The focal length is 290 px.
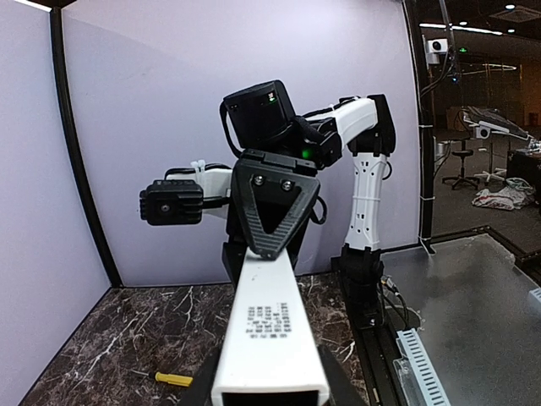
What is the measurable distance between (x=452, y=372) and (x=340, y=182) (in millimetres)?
540

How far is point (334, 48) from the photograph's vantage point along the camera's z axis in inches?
25.32

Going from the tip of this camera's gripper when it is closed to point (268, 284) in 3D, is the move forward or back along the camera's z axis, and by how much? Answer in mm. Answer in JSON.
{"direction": "forward", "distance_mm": 34}

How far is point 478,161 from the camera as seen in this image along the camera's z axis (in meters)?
3.34

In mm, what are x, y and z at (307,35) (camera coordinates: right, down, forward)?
(109, -420, 638)

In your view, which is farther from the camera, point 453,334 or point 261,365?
point 453,334

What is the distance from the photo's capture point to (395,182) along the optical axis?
744 mm

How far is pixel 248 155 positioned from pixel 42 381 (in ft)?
2.29

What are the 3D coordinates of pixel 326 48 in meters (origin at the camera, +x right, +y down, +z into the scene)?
(0.158, -0.389, 0.645)

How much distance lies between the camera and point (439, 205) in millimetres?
2878

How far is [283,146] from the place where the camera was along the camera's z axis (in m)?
0.31

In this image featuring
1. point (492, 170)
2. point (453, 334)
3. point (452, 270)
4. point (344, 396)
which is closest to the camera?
point (344, 396)

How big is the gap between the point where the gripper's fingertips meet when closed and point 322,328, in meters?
0.53

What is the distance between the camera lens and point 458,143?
0.68 meters

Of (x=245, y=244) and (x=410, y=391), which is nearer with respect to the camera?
(x=245, y=244)

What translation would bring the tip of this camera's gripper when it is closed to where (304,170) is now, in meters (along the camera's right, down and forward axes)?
(0.031, -0.081, 0.141)

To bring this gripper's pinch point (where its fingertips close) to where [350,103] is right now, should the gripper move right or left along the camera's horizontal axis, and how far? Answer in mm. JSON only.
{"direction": "right", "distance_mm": 150}

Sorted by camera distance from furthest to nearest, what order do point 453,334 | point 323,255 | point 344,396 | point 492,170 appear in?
point 492,170
point 323,255
point 453,334
point 344,396

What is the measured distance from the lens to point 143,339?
0.59 metres

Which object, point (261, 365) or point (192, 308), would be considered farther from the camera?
point (192, 308)

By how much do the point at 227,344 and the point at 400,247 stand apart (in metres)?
0.84

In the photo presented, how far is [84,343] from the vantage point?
1.896ft

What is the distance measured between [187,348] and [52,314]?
39.5cm

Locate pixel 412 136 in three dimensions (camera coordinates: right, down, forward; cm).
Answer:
(40.3, -18.2, 69.8)

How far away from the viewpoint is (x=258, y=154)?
23.2cm

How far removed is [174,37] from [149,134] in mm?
275

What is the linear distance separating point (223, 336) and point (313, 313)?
207mm
